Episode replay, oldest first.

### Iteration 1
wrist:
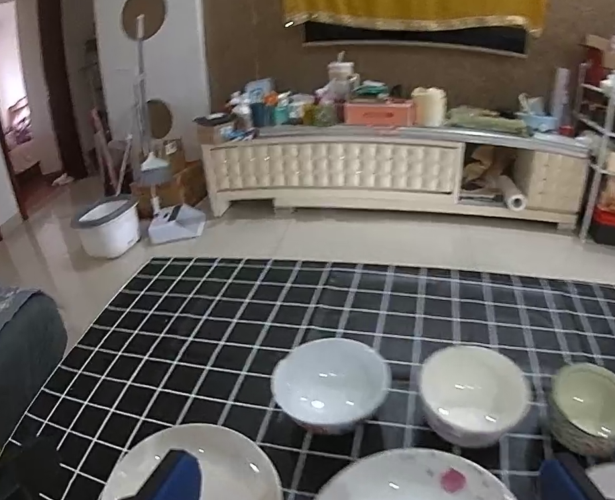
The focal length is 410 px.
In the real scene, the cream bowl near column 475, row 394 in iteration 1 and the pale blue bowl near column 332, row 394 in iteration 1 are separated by 14.7 centimetres, point to point.
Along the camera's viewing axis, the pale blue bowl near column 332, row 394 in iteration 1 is 38.6 centimetres out.

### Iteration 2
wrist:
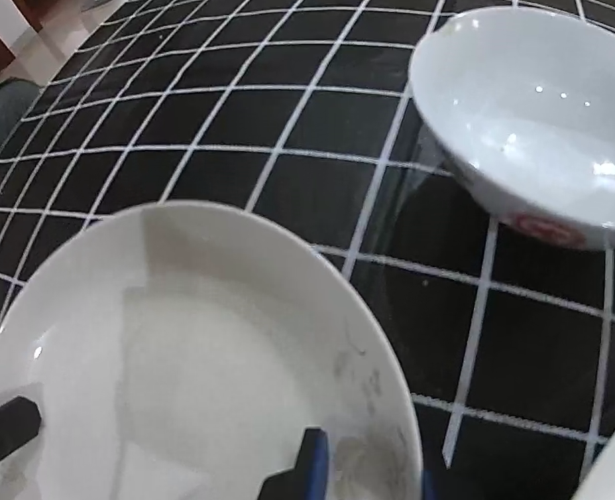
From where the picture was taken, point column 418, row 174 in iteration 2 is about 15.7 centimetres away.
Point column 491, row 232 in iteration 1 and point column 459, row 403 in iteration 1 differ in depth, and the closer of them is point column 459, row 403 in iteration 1.

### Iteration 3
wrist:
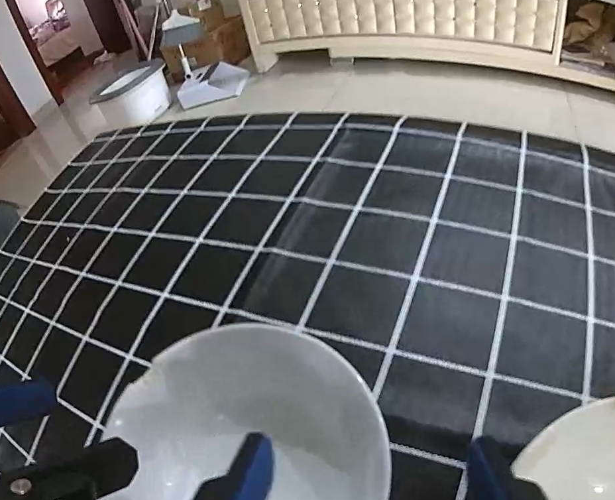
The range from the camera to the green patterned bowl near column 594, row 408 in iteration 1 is 32.4 centimetres.
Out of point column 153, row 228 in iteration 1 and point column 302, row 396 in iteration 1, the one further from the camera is point column 153, row 228 in iteration 1.
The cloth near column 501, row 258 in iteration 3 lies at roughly 20.5 centimetres from the camera.
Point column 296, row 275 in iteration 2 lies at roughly 12.6 centimetres from the camera.
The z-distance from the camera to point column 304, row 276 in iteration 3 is 22.6 centimetres.
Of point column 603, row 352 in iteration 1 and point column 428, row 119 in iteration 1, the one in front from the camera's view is point column 603, row 352 in iteration 1.
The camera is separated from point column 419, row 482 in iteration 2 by 8.3 centimetres.
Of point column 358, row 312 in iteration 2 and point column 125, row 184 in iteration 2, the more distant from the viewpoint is point column 125, row 184 in iteration 2.
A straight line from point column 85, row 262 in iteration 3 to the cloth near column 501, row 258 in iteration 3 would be 29.7 centimetres long.
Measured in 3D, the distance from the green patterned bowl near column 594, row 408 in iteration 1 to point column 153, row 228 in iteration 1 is 170.0 centimetres.
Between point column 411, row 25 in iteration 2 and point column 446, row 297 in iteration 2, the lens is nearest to point column 446, row 297 in iteration 2.
